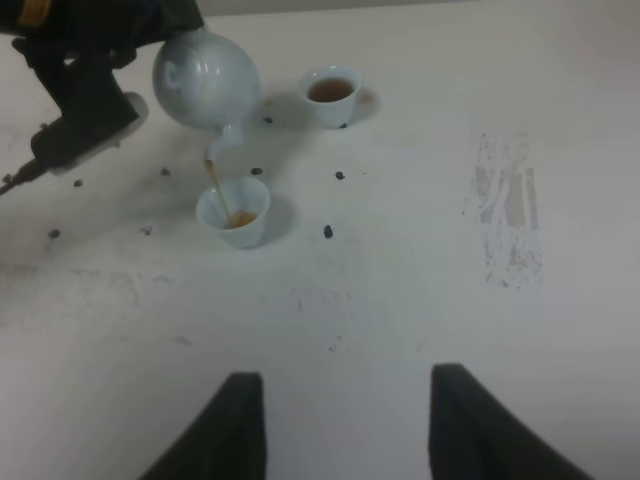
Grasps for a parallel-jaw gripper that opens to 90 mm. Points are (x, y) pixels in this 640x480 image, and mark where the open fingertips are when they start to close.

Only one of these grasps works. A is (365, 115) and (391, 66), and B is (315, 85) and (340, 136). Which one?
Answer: B

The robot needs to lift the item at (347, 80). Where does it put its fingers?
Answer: [[292, 115], [376, 100]]

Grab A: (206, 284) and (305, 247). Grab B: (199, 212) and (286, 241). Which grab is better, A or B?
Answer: B

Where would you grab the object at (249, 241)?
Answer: [[194, 243], [288, 209]]

